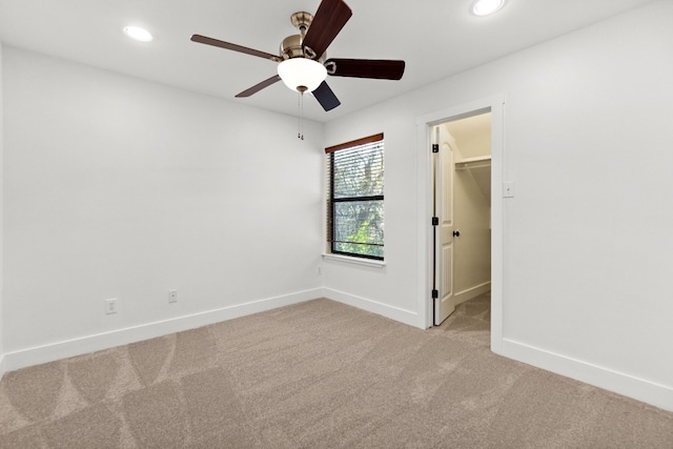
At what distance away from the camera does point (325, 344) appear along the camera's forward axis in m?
2.74

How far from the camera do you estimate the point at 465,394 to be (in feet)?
6.47

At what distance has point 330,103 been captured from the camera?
2160 millimetres

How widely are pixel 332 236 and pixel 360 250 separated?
0.54 m

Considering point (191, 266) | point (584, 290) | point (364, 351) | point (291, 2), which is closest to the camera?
point (291, 2)

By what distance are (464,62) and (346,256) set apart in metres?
2.50

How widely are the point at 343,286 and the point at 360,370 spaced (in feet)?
5.77

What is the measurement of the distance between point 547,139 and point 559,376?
1.73 meters

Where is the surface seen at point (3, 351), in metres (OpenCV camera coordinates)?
(-2.48, 0.95, 2.27)

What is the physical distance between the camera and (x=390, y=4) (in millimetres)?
1843

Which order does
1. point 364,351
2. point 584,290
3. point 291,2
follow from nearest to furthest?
point 291,2 < point 584,290 < point 364,351

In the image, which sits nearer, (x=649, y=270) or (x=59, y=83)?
(x=649, y=270)

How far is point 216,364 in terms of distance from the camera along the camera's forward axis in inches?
93.9

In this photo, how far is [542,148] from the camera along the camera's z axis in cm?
229

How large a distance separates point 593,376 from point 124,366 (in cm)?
340

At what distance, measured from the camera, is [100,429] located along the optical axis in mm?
1658

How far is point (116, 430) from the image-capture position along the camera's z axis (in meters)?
1.65

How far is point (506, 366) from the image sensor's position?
91.9 inches

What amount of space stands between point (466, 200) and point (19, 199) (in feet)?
14.8

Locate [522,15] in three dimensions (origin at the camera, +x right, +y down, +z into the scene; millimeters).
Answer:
(1180, -1330, 1937)

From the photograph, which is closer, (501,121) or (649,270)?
(649,270)

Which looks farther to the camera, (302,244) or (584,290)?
(302,244)

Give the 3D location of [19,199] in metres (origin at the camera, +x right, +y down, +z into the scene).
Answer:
(-2.41, -0.19, 2.32)
